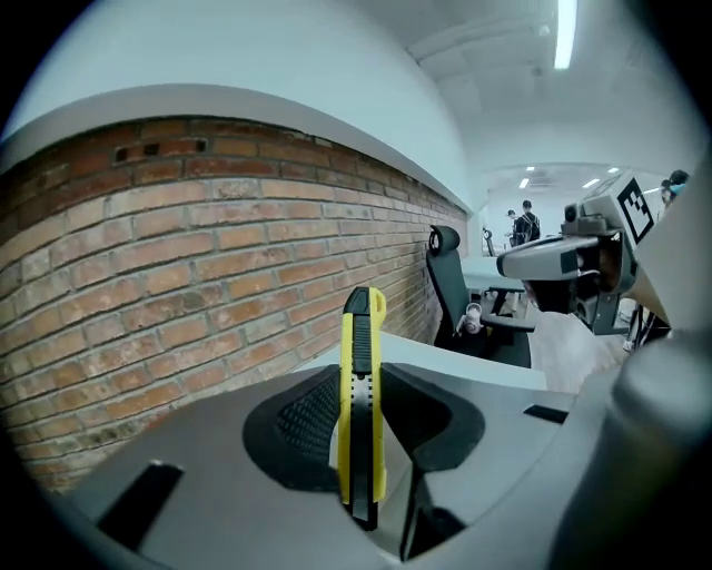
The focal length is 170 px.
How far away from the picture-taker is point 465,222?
210.2cm

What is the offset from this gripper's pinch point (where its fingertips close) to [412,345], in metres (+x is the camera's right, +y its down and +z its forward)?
(0.166, 0.139, 0.386)

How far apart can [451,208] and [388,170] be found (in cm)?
116.4

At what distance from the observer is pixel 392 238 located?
29.70 inches

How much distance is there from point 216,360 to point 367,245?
23.31 inches

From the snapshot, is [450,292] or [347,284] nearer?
[347,284]

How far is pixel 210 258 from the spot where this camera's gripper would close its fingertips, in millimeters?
380

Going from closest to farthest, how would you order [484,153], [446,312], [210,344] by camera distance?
[210,344] → [446,312] → [484,153]

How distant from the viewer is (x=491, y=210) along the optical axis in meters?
3.441

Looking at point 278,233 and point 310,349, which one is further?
point 310,349

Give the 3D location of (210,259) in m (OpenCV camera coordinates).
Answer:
(-0.309, -0.052, 0.288)

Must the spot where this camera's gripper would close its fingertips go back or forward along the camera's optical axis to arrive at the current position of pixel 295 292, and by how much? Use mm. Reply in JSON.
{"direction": "forward", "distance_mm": 330}

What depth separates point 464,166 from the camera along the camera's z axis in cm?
139.9

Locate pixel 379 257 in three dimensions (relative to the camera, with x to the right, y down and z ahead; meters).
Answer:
(0.097, -0.113, 0.694)

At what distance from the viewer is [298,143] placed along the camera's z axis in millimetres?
392

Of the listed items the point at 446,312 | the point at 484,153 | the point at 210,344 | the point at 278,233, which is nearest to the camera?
the point at 210,344

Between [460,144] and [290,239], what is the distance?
2.046 meters

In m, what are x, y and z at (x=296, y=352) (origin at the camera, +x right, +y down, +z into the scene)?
(-0.174, 0.196, 0.449)

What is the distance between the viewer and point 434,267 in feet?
2.596

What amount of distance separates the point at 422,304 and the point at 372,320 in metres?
1.027

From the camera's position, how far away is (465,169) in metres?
1.422

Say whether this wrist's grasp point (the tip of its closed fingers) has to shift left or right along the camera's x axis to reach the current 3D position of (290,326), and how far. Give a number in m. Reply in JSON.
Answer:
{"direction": "left", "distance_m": 0.188}

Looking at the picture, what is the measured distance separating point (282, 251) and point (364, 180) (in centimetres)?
43.5

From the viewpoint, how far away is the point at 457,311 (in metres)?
0.888

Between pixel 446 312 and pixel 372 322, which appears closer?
pixel 372 322

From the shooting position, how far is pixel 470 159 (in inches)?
65.85

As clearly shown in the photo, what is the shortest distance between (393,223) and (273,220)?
54.8 centimetres
